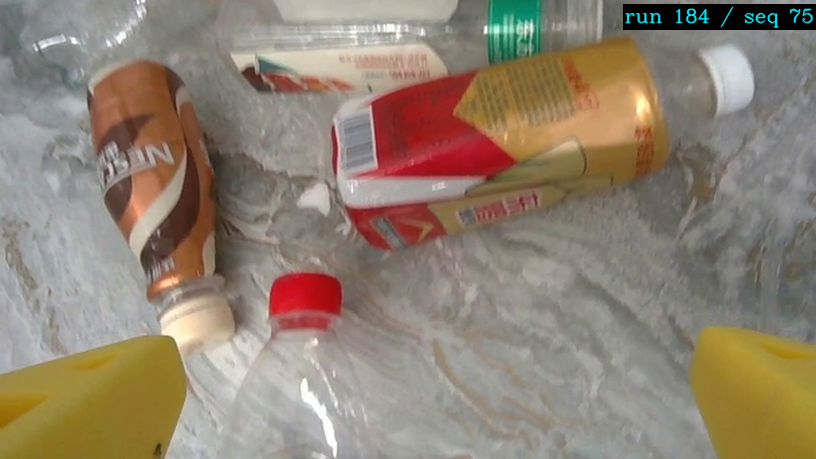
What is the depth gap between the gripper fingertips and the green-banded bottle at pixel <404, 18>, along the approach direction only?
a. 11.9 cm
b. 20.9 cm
b. 20.9 cm
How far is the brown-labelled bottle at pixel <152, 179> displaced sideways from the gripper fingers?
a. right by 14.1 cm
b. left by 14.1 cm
b. left by 14.1 cm
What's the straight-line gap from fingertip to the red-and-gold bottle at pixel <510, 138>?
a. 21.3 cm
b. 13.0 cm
b. 13.0 cm
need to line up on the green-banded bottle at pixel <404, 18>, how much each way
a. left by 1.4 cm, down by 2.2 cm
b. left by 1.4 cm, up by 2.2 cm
b. left by 1.4 cm, up by 2.2 cm
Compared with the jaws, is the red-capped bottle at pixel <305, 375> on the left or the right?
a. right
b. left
b. left
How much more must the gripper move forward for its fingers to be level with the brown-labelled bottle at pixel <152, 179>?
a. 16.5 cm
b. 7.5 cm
a. 16.5 cm
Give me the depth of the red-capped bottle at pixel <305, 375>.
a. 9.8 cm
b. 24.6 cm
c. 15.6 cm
b. 24.6 cm
